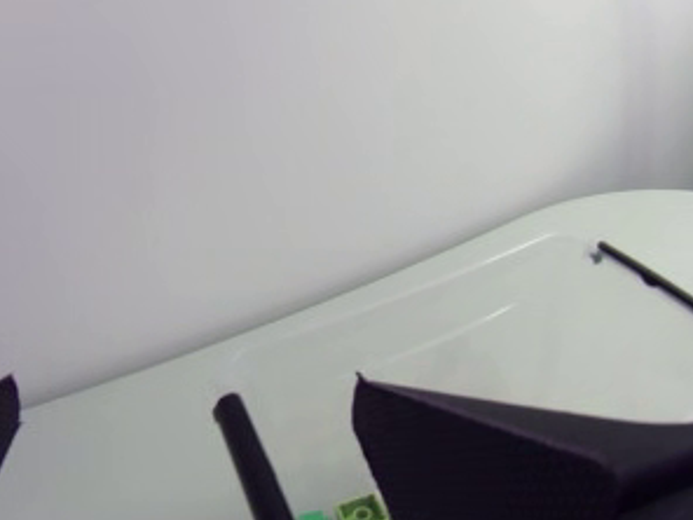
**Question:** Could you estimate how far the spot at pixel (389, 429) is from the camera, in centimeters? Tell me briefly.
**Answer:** The spot at pixel (389, 429) sits about 9.6 centimeters away.

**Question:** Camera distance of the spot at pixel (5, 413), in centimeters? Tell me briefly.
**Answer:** That's 8.1 centimeters.

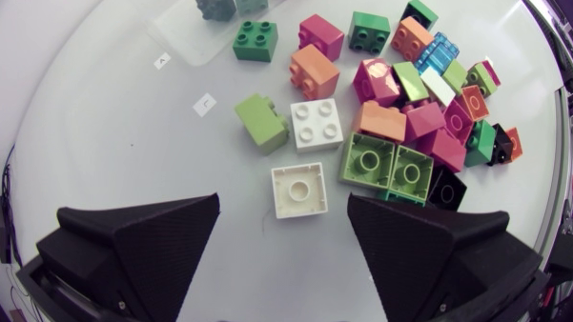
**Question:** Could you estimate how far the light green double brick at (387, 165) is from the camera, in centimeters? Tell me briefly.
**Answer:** The light green double brick at (387, 165) sits about 13.2 centimeters away.

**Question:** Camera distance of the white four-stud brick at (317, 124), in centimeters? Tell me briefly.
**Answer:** That's 14.1 centimeters.

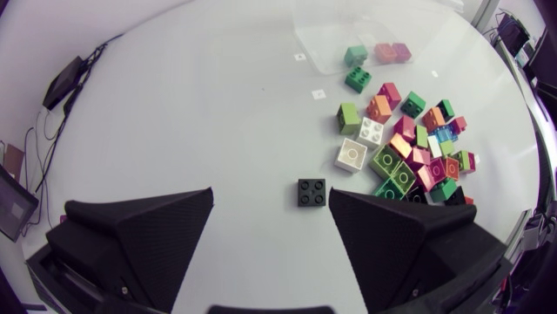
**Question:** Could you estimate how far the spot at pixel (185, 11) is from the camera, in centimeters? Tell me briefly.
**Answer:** The spot at pixel (185, 11) sits about 43.3 centimeters away.

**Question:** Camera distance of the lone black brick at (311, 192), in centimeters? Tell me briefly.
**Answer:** That's 21.6 centimeters.

